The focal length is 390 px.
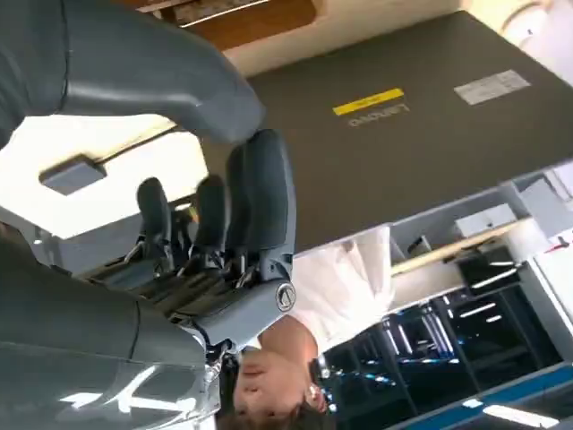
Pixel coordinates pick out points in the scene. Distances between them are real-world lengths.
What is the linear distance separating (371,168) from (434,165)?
0.178 feet

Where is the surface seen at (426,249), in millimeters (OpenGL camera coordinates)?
(963, -239, -2738)

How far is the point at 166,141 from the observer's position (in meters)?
0.508

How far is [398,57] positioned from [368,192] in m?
0.200

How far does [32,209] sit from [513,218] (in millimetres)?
2978

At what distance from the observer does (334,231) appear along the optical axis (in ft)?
1.047

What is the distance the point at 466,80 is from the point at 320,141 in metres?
0.170

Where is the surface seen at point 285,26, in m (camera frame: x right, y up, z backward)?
(-0.001, 0.116, -0.239)

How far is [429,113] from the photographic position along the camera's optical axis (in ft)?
1.274

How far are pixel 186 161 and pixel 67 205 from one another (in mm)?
192

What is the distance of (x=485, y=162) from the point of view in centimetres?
34.5

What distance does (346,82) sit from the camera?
17.00 inches

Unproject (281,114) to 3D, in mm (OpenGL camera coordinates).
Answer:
(-6, 107, -412)

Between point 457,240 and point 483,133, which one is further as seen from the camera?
point 457,240

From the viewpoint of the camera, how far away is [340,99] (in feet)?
1.362

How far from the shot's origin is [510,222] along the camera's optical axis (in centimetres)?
277.9

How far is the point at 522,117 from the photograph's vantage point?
0.373 metres

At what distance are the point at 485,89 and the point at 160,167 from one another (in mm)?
424

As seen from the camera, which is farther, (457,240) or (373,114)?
(457,240)

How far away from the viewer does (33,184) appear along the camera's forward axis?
19.34 inches

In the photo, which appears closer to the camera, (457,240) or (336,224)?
(336,224)
